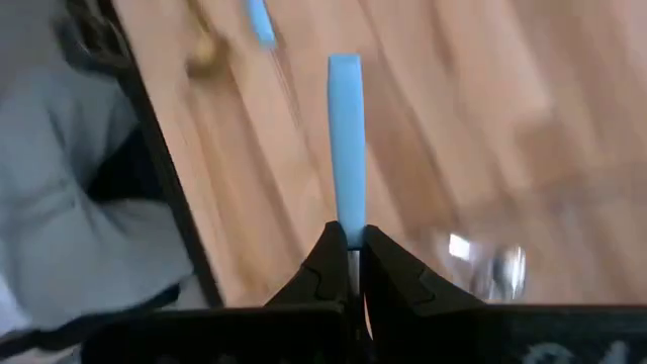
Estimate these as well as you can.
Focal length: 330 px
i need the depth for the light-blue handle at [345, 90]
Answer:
0.089 m from the camera.
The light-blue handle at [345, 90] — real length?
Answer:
Maybe 0.053 m.
